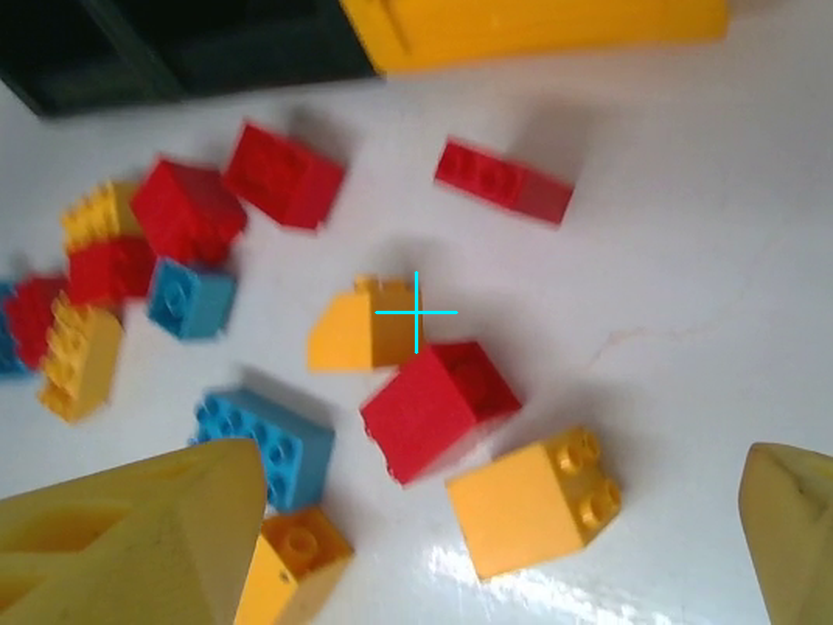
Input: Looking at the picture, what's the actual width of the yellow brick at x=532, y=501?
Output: 3.1 cm
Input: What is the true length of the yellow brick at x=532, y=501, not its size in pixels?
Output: 5.1 cm
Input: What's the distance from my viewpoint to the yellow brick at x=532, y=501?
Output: 17.9 cm
